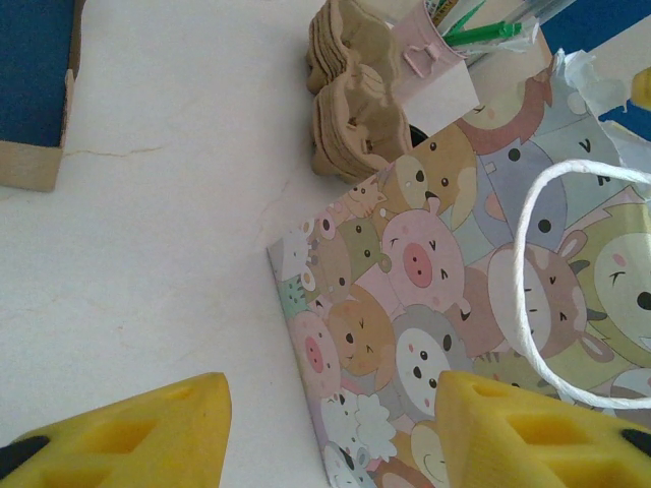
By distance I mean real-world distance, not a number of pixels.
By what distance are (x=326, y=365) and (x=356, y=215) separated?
120mm

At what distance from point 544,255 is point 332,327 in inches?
6.31

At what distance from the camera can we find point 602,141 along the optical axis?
6.19 inches

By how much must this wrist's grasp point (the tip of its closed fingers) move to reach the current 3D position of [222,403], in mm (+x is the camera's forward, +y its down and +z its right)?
(-4, 1, -25)

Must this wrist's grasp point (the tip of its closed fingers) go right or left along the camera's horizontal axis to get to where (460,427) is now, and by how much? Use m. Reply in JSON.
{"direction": "right", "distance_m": 0.025}

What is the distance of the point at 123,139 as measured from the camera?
1.021ft

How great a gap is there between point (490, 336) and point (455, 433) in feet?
0.432

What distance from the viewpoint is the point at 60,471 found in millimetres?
58

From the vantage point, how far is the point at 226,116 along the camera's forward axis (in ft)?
1.251

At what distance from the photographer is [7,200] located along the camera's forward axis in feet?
0.825

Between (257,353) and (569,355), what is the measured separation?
0.736ft

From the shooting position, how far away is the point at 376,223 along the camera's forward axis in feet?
0.832

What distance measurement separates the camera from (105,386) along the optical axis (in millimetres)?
252

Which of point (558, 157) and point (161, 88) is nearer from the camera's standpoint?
point (558, 157)

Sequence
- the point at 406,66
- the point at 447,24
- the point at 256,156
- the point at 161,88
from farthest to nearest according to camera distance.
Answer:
the point at 406,66 > the point at 447,24 > the point at 256,156 > the point at 161,88

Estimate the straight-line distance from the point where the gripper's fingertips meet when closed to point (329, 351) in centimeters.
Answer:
21.2

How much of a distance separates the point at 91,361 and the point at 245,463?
130mm

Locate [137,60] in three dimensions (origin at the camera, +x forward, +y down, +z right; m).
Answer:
(0.342, -0.158, -0.162)

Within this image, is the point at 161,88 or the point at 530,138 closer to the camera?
the point at 530,138

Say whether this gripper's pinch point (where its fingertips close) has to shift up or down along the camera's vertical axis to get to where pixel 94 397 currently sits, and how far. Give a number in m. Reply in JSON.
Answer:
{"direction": "down", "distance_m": 0.061}

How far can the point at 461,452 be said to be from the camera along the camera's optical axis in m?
0.078

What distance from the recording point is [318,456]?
32.7cm

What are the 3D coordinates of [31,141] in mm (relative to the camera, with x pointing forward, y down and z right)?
(268, -69, -200)

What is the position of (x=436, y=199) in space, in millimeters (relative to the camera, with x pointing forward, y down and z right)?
(218, -24, 60)

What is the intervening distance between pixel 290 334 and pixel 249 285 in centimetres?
5.5

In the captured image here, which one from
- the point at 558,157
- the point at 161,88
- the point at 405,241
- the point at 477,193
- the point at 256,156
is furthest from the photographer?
the point at 256,156

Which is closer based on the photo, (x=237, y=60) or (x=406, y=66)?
(x=237, y=60)
